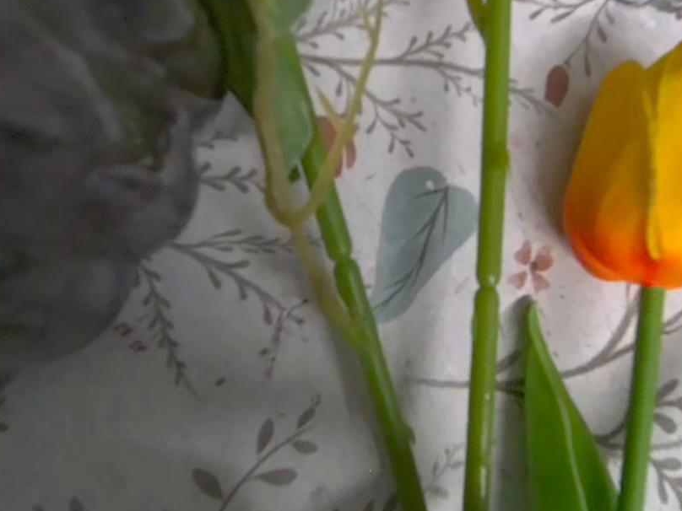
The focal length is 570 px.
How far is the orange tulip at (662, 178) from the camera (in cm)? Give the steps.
Real size ~ 4.2 cm
Edges: (650, 286), (677, 46)
Apparent size = sqrt((677 - 650)**2 + (286 - 46)**2) = 242 px
Depth = focal length * real size / apparent size = 570 * 4.2 / 242 = 9.9 cm
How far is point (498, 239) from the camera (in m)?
0.115
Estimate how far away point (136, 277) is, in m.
0.101
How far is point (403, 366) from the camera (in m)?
0.114
